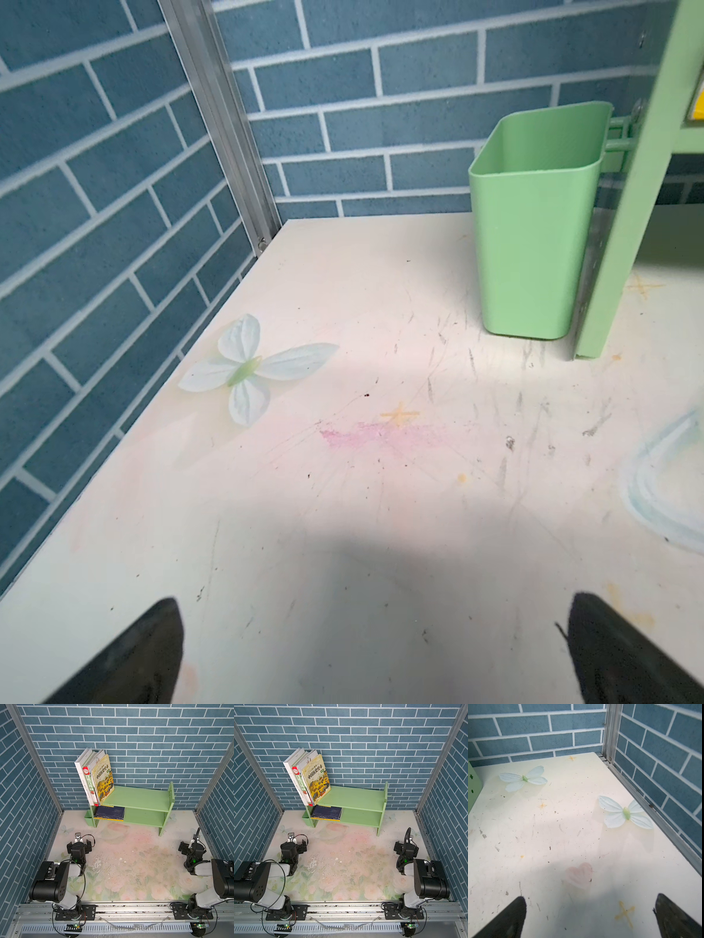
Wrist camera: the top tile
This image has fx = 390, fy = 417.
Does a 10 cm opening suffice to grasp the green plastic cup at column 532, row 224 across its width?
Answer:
Yes
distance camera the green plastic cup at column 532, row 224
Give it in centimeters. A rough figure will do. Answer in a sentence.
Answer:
The depth of the green plastic cup at column 532, row 224 is 20 cm.
